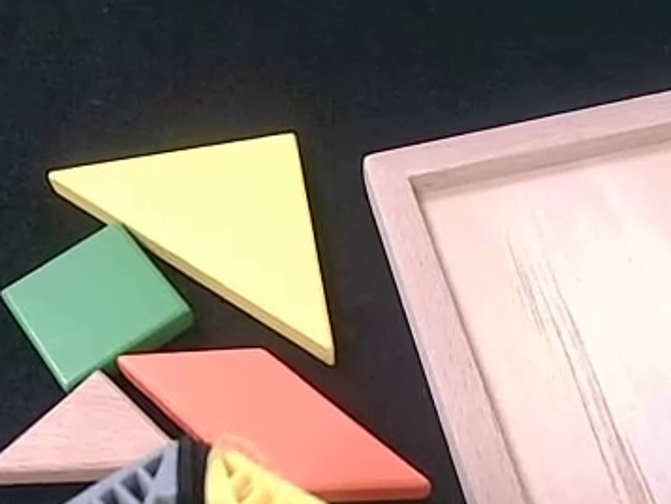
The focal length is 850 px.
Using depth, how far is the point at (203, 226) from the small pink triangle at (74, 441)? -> 6.2 cm.
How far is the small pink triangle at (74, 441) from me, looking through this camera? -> 17.9 cm.
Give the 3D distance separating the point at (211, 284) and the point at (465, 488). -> 7.6 cm.
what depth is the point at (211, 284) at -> 20.3 cm.
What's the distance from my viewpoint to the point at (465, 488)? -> 17.2 cm.
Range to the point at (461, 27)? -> 25.8 cm.
